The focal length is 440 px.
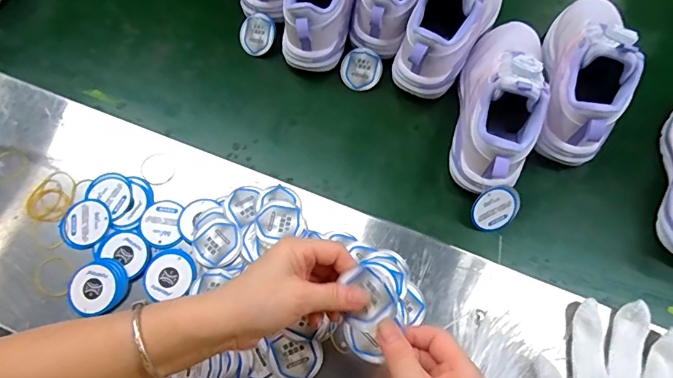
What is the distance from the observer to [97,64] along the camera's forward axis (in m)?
0.529

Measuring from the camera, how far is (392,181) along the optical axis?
489 mm

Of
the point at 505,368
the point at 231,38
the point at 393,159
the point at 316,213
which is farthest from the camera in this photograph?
the point at 231,38

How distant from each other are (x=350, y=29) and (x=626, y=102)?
29.8cm

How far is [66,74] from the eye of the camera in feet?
1.723

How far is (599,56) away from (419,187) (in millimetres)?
212

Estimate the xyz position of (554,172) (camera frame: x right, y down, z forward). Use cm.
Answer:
(24.0, -1.9, 50.0)

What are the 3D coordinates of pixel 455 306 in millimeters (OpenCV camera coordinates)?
(112, 110, 421)

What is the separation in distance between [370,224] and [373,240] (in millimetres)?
18

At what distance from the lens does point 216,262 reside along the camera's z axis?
0.420 meters

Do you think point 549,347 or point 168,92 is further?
point 168,92

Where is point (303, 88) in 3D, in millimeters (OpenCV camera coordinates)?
(-41, -123, 536)

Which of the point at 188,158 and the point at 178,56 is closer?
the point at 188,158

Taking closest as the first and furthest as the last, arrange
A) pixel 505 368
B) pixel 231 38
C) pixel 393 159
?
pixel 505 368
pixel 393 159
pixel 231 38

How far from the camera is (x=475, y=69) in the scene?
0.499 meters

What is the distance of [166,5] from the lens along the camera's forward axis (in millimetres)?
555

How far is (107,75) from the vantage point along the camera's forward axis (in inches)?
20.69

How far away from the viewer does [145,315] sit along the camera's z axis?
318 millimetres

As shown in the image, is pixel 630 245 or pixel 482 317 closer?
pixel 482 317

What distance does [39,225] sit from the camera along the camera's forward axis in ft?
1.398

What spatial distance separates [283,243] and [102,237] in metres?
0.211

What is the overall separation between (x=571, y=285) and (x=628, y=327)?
0.062 m
